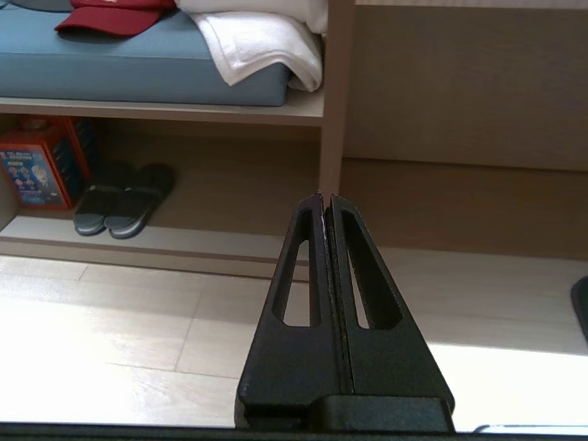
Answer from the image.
Q: Measure how much further back the spot at pixel (179, 172) is relative to the spot at pixel (33, 75). I need it in inches. Number only.
A: 17.9
Q: Tell me how far into the scene the spot at pixel (271, 141) sits, measured from the camera. I need it in inches. Number only.
A: 49.1
Q: distance from camera to the spot at pixel (565, 127), in inches? Number only.
A: 45.3
Q: Estimate the real-world distance between the spot at pixel (271, 141) and the spot at pixel (179, 172). I need it in inches. Number only.
A: 11.9
Q: What is the depth value of the spot at pixel (256, 169), in inches? Number only.
A: 45.1
Q: What's the distance to the spot at pixel (584, 108) from the camera position, in inches? Number only.
A: 43.8
